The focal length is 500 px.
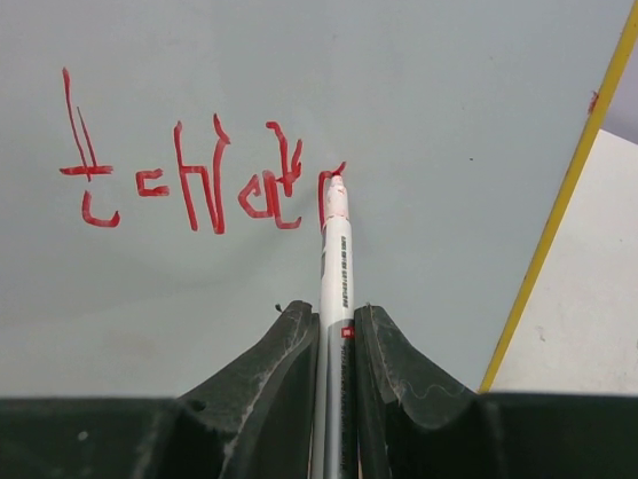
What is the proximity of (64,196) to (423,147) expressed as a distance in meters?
0.14

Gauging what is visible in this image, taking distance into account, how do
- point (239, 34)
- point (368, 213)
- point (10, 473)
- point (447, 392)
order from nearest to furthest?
point (10, 473), point (447, 392), point (239, 34), point (368, 213)

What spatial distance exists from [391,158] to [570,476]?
0.575ft

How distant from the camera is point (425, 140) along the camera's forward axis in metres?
0.19

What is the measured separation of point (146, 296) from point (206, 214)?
5.2 centimetres

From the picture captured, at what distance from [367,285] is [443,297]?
1.61 inches

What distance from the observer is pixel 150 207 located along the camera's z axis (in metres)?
0.20

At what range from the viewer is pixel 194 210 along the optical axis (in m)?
0.20

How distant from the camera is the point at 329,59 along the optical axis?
17.3 cm

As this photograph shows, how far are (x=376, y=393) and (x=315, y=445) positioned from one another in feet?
0.10

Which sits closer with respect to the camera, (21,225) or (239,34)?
(239,34)

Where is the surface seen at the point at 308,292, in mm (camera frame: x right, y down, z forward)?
(-5, 25, 232)

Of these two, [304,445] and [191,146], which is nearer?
[304,445]

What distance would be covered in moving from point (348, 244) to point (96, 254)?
0.11 m

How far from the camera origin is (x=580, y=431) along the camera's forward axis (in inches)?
1.17

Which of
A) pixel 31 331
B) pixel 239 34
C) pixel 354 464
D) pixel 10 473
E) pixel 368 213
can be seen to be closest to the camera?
pixel 10 473

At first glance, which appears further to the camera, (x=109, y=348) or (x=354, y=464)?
(x=109, y=348)

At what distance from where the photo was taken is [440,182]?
205 millimetres

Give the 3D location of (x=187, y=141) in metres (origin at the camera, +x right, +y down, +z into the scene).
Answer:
(-0.048, -0.036, 0.185)

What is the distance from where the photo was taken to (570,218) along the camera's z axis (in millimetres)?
436

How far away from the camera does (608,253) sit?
417 millimetres

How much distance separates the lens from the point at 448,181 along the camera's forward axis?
0.673 ft

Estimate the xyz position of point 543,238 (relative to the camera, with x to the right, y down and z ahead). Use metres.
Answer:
(0.106, 0.000, 0.228)
